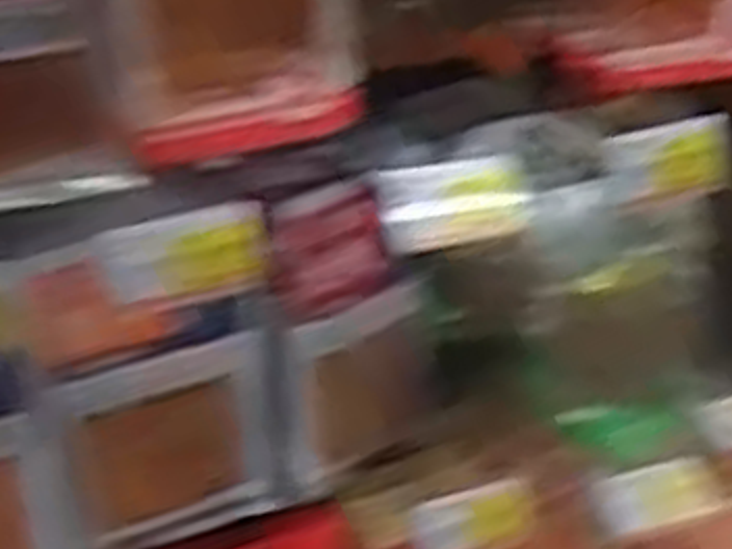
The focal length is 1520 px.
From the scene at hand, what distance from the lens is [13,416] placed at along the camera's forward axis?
1.13 meters

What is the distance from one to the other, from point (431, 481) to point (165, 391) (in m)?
0.31

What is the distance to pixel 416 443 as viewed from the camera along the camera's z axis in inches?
57.34

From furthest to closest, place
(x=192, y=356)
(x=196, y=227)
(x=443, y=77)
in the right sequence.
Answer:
(x=443, y=77)
(x=192, y=356)
(x=196, y=227)

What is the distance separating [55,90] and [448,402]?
571 millimetres

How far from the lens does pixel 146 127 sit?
1106mm

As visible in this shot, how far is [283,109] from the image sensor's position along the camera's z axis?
1.16 metres

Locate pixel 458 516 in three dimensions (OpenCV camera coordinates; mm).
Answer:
(82, 213, 1337)

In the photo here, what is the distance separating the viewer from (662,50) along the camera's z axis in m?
1.27

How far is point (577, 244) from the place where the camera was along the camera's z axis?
126.1 centimetres

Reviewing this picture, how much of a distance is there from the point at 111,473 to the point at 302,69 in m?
0.36

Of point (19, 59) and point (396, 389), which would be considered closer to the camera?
point (19, 59)

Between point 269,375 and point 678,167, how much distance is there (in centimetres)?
37.8

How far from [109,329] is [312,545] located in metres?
0.31

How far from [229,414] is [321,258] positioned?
0.15m

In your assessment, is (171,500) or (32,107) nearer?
(32,107)

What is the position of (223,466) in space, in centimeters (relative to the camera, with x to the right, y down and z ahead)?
(-11.8, 16.1, 128.9)

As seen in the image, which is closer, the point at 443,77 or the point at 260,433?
the point at 260,433

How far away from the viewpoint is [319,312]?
127.2cm

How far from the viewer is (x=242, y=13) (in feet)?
3.72

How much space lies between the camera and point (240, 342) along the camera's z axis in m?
1.25

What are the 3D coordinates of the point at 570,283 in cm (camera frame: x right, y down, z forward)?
(16.7, 0.8, 122.9)

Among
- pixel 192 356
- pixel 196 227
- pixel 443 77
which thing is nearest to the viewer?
pixel 196 227
